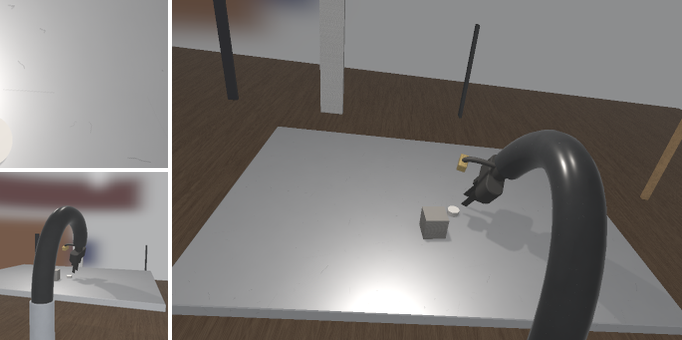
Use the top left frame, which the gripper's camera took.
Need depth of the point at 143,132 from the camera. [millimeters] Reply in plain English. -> Close to 248 millimetres.
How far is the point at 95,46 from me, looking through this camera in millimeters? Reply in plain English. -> Somewhere near 236 millimetres.
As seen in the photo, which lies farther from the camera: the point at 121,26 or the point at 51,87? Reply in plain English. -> It would be the point at 121,26.
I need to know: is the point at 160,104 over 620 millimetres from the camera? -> No
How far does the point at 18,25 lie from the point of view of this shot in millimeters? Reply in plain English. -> That's 195 millimetres.
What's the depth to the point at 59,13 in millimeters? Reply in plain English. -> The depth is 220 millimetres.
